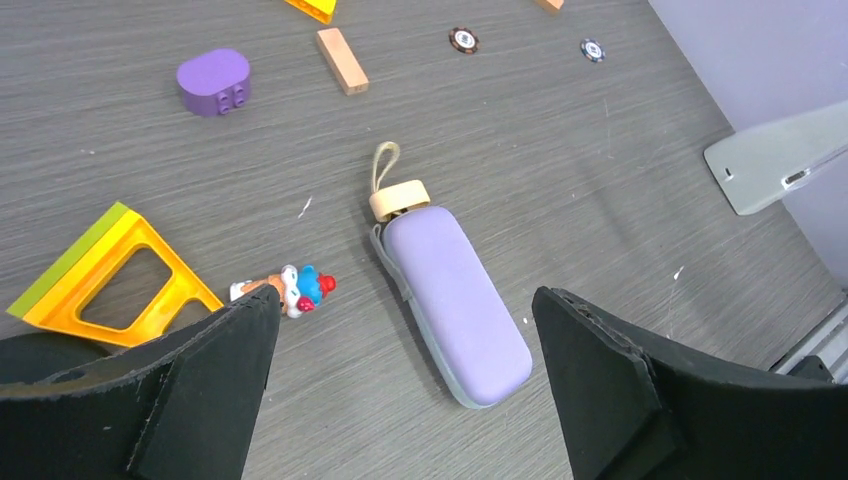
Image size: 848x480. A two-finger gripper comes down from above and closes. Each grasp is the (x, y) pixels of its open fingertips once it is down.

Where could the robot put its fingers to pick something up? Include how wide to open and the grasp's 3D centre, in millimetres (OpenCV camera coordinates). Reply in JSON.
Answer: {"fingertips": [[168, 86], [255, 109]], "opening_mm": 75, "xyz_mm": [-195, -132, 396]}

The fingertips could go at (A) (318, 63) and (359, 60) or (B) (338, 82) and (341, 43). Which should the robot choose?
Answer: A

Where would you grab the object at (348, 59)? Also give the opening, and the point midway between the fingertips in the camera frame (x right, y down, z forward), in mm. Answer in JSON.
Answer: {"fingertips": [[317, 68], [361, 57]], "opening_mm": 55, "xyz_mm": [-90, -192, 463]}

